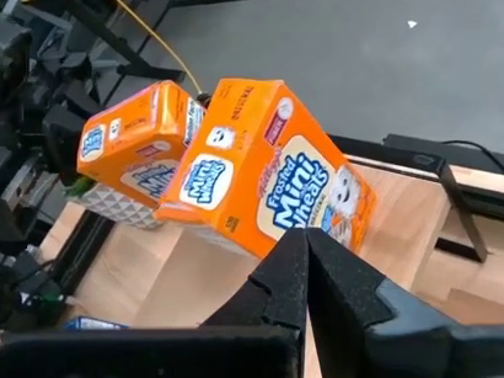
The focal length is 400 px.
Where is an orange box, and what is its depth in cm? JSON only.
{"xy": [267, 180], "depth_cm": 16.0}
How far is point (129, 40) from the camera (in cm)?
314.0
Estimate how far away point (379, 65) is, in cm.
165.7
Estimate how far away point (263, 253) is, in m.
0.163
